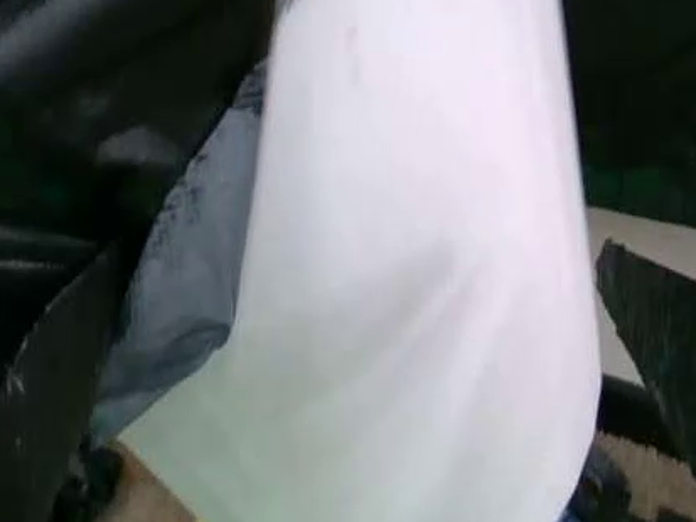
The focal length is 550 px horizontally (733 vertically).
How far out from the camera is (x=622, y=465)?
48.8 cm

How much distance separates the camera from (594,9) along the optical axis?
34.7 cm

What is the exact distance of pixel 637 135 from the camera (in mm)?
372

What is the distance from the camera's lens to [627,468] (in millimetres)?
485

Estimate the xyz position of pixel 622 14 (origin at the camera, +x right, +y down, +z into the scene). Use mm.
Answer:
(165, -113, 343)

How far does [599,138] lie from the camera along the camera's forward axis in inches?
15.07

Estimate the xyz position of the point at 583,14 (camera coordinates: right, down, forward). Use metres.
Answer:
(0.146, -0.116, 0.351)

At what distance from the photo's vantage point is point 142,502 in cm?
54.9

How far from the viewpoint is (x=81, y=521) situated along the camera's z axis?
1.703ft

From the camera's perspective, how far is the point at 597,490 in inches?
18.63

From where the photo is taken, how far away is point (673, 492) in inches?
18.46
